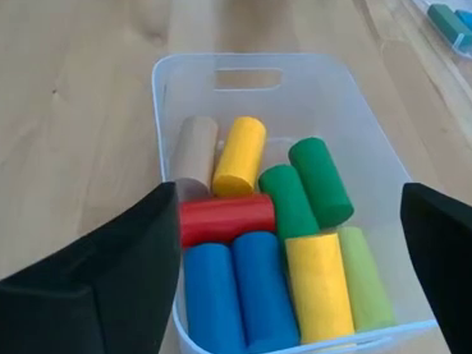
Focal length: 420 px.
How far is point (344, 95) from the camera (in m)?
0.305
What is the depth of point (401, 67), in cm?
46.4
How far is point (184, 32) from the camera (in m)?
0.443
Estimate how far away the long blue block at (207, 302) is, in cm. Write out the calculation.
Real span ≈ 2.7 cm
Edges: (187, 305), (237, 298)
Apparent span = √((237 - 187)² + (305 - 298)²) = 50 px
Depth = focal length × real span / apparent span = 420 × 2.7 / 50 = 22.7 cm
